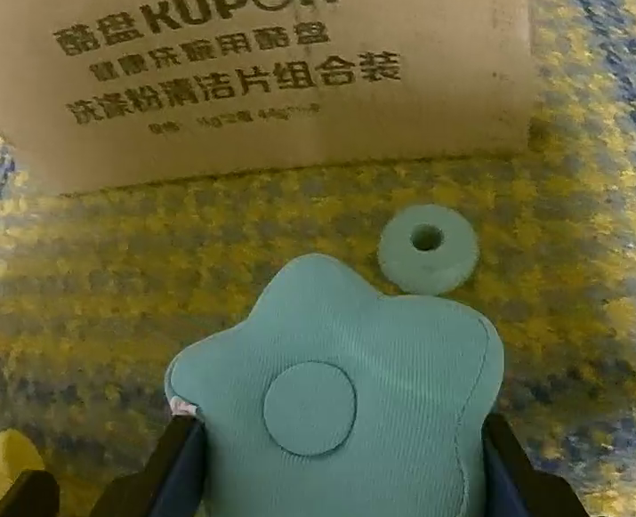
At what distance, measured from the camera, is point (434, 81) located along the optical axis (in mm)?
180

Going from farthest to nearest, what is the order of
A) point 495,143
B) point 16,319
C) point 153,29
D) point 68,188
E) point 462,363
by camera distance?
point 68,188, point 16,319, point 495,143, point 153,29, point 462,363

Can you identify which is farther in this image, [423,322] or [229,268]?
[229,268]

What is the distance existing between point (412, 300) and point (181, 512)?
0.214 ft

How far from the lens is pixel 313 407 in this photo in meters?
0.11

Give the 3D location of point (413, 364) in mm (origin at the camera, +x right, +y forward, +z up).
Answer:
(20, 111, -22)

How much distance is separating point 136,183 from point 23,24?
99mm

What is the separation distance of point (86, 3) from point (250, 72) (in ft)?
0.21

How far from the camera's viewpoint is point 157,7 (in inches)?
6.36

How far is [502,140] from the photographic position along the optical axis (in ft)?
0.67

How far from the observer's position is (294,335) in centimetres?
12.1

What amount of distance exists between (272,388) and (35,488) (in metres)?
0.09

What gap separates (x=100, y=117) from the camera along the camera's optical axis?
0.687 feet

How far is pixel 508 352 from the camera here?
0.555 ft

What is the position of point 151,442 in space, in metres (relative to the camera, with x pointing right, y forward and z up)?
(-0.059, 0.180, -0.064)

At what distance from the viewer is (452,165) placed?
0.22 meters

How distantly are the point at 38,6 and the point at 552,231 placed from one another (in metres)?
0.20

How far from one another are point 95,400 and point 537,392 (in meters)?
0.16

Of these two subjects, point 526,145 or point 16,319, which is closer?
point 526,145

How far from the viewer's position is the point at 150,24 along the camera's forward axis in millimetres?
167

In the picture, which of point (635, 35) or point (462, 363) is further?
point (635, 35)

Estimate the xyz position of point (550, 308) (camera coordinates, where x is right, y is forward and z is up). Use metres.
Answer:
(0.078, 0.174, -0.016)

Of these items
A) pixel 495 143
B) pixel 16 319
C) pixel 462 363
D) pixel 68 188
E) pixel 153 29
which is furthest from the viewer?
pixel 68 188
